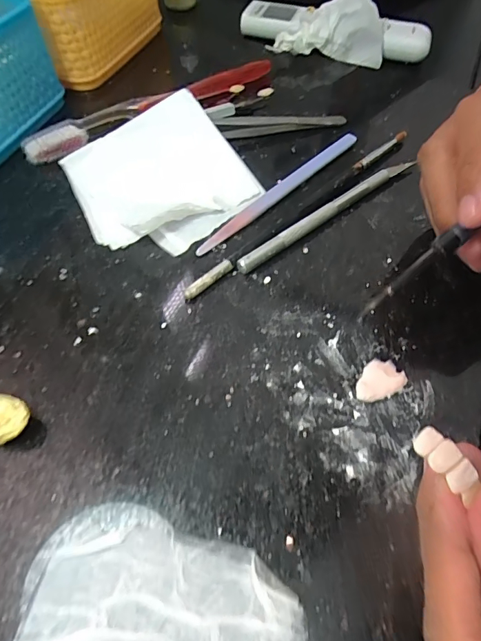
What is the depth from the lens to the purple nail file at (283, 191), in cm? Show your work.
Opposite edges: (196, 255), (353, 135)
Real size across the line of sight ≈ 11.9 cm
Size in the image = √((353 − 196)² + (255 − 135)²) = 198 px
Focal length ≈ 430 px
Depth = focal length × real size / size in the image = 430 × 11.9 / 198 = 25.8 cm
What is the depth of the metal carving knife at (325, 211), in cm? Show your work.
Opposite edges: (238, 271), (409, 161)
Real size across the line of sight ≈ 11.7 cm
Size in the image = √((409 − 238)² + (271 − 161)²) = 203 px
Depth = focal length × real size / size in the image = 430 × 11.7 / 203 = 24.8 cm
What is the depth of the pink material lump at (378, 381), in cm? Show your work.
Opposite edges: (357, 381), (408, 381)
Real size across the line of sight ≈ 2.2 cm
Size in the image = 408 − 357 = 51 px
Depth = focal length × real size / size in the image = 430 × 2.2 / 51 = 18.5 cm
